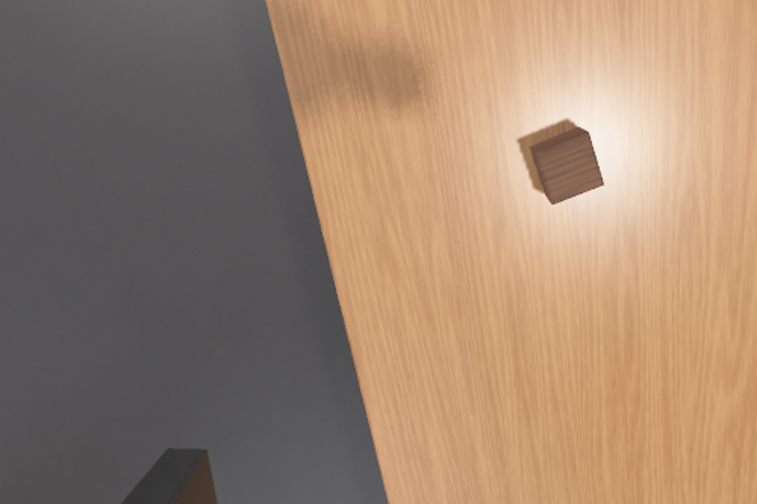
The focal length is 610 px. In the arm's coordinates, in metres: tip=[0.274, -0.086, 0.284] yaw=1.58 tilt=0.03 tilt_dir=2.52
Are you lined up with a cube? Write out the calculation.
Cube: pixel (566, 165)
Going straight down, the gripper lands at: (464, 178)
Offset right in the image ≈ 0.058 m
Offset up in the image ≈ 0.014 m
Image right, in the arm's axes = (cos(yaw), sin(yaw)) = (cos(1.58), sin(1.58)) = (-0.009, 1.000)
Image up, in the arm's axes = (-sin(yaw), cos(yaw)) = (-1.000, -0.009)
Move = offset right * image right + offset up * image up = 0.058 * (-0.009, 1.000) + 0.014 * (-1.000, -0.009) = (-0.015, 0.058) m
Goal = tip + move = (0.274, -0.086) + (-0.015, 0.058) = (0.259, -0.028) m
Length of the move = sqrt((-0.015)^2 + 0.058^2) = 0.060 m
Lined up (within 0.02 m)? 0.060 >= 0.02, so no
